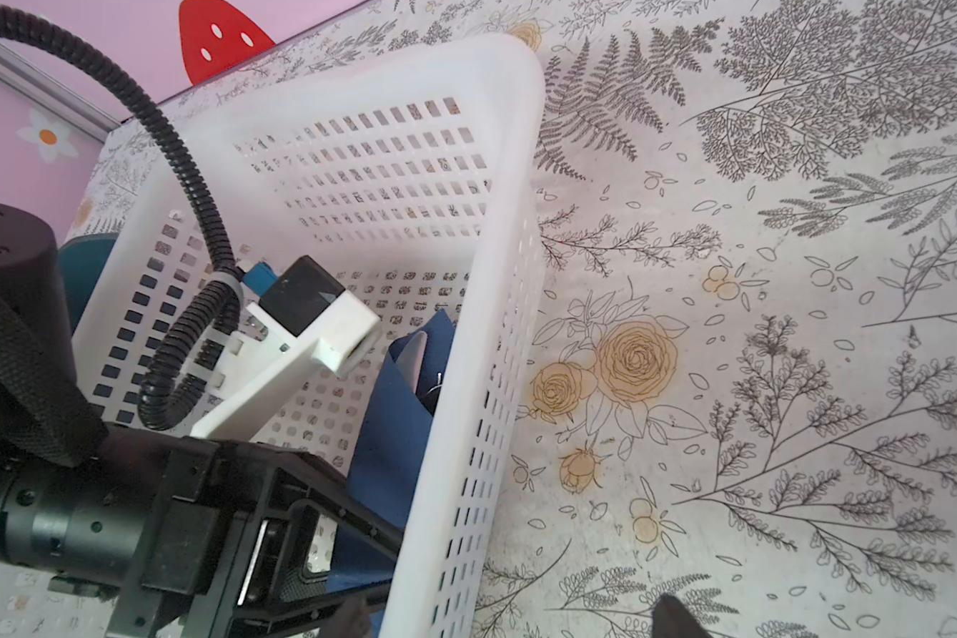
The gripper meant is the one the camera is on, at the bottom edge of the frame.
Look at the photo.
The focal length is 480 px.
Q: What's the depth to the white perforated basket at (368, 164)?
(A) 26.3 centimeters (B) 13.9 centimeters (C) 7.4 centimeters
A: A
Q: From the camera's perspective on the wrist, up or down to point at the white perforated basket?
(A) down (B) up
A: B
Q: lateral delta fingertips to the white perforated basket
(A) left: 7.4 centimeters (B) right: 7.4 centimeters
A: A
